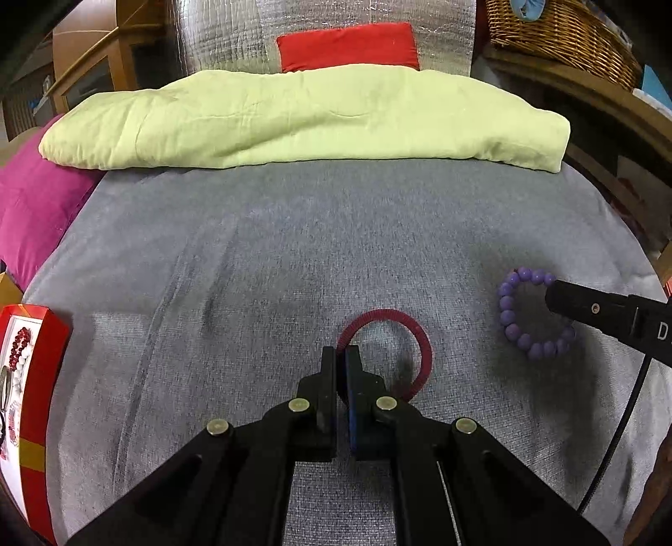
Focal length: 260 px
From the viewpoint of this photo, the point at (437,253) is 167mm away.
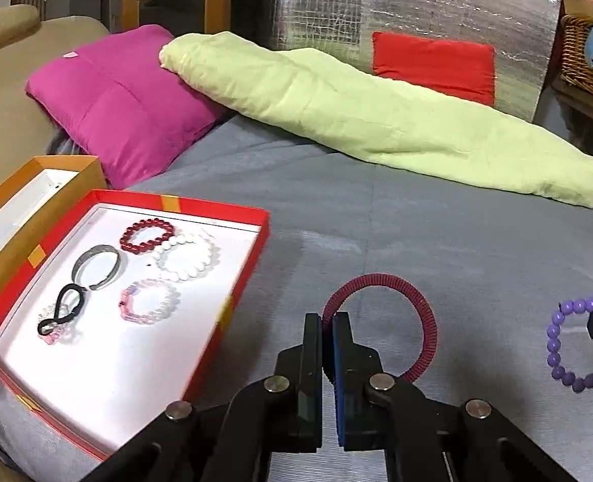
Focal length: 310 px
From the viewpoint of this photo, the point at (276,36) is 930mm away.
